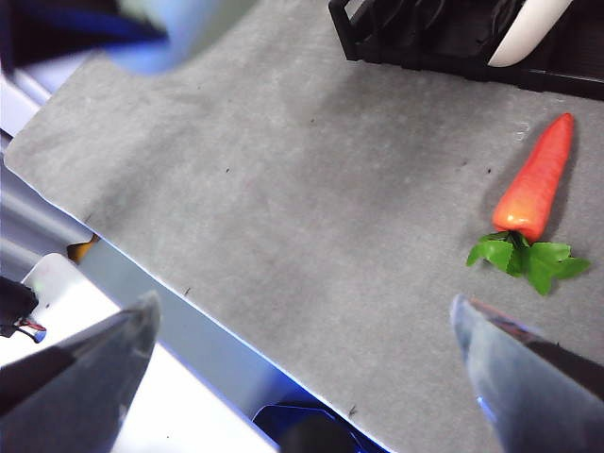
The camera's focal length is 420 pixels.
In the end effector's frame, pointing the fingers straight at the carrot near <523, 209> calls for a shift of 16.7 cm to the right and 3.7 cm down.
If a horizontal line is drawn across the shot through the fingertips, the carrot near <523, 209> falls above it.
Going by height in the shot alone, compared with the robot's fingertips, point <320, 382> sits lower.
